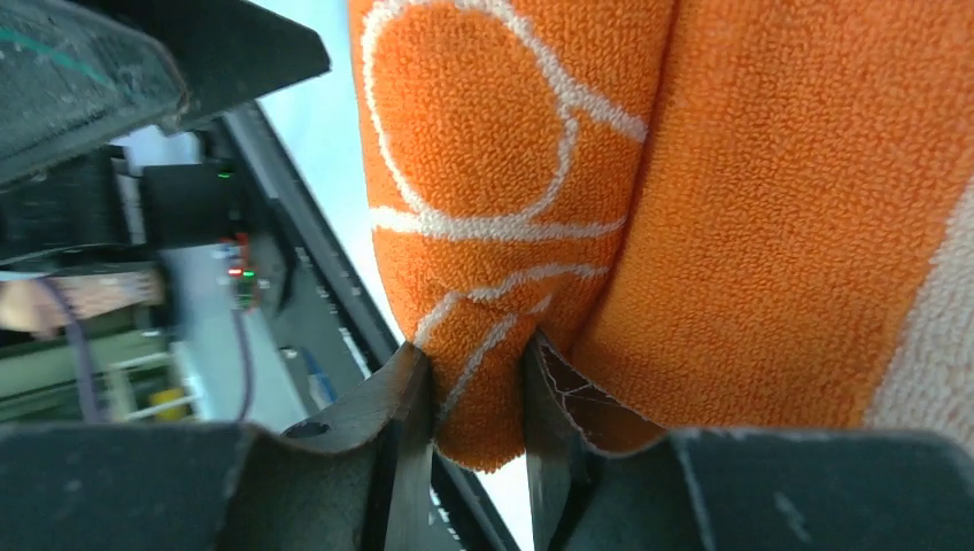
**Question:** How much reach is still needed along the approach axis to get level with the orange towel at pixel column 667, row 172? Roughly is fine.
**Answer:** around 1 centimetre

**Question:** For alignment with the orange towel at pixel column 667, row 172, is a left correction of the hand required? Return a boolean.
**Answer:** false

